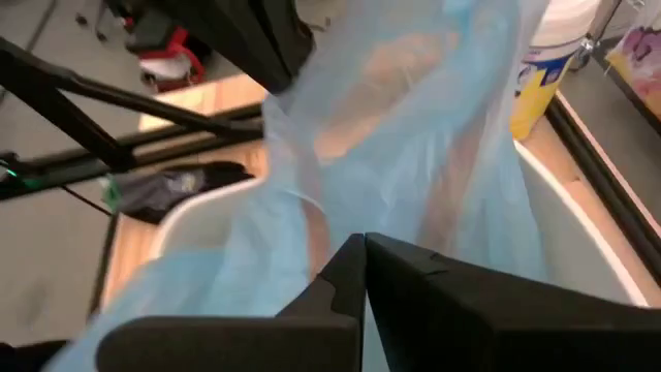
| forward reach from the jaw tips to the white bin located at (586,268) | 39mm |
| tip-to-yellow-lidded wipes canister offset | Right: 231mm, up: 99mm and forward: 282mm |
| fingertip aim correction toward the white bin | Right: 110mm and down: 35mm |
